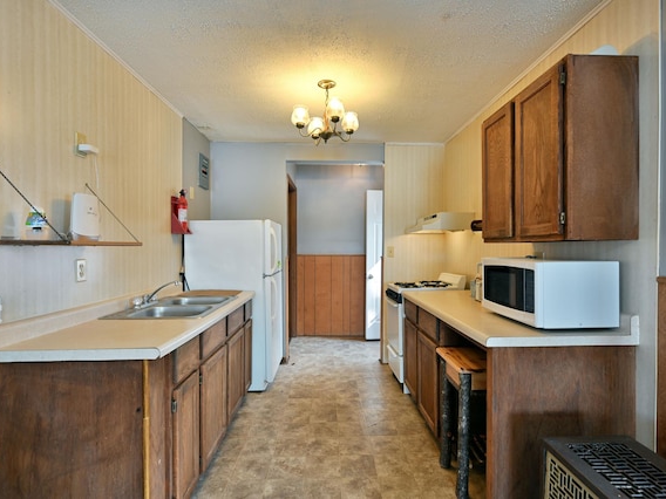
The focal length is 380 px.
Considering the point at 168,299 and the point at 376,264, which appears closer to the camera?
the point at 168,299

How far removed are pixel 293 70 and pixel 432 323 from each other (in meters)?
1.85

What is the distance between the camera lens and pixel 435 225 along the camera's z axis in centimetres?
325

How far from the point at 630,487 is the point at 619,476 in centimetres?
7

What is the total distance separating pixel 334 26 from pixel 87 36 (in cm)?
127

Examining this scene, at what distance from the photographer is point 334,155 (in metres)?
4.03

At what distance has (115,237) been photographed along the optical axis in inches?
88.4

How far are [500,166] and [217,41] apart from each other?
172 centimetres

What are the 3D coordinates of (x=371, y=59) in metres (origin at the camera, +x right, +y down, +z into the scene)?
(0.23, -1.12, 2.25)

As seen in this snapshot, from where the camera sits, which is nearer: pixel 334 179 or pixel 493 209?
pixel 493 209

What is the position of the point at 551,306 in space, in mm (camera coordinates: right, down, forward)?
(951, 247, 1642)

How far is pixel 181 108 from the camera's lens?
310 cm

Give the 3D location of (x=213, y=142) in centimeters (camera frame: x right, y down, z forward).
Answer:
(-125, -113, 404)

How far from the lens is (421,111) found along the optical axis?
123 inches

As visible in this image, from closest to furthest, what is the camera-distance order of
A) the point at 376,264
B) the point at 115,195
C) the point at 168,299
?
the point at 115,195 → the point at 168,299 → the point at 376,264

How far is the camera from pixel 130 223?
2.42 meters

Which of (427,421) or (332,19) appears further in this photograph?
(427,421)

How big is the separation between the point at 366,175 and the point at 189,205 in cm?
263

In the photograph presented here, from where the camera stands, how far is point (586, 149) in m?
1.59

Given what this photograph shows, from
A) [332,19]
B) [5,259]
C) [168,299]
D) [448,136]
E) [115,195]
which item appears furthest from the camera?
[448,136]

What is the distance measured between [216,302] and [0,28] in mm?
1861

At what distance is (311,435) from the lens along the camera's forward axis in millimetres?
2562

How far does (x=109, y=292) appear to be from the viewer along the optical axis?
2.18 meters
